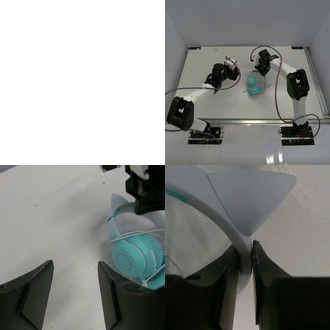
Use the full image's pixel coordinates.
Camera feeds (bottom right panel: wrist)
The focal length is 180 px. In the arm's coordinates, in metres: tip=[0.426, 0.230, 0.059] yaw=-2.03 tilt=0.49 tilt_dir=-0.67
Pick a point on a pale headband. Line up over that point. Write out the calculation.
Pale headband: pixel (195, 195)
Where the gripper would land: (246, 244)
Offset right in the picture ≈ -0.027 m
Offset up in the picture ≈ 0.053 m
Picture right, in the arm's axes = (cos(yaw), sin(yaw)) = (cos(-2.03), sin(-2.03)) = (-0.443, -0.896)
Picture up, in the arm's axes = (-sin(yaw), cos(yaw)) = (0.896, -0.443)
Move = offset right × picture right + offset up × picture up = -0.027 × (-0.443, -0.896) + 0.053 × (0.896, -0.443) = (0.059, 0.001) m
New position = tip + move = (0.426, 0.230) + (0.059, 0.001) = (0.485, 0.231) m
Length of the move = √(0.059² + 0.001²) = 0.059 m
Already lined up (within 0.02 m)? 0.059 ≥ 0.02, so no
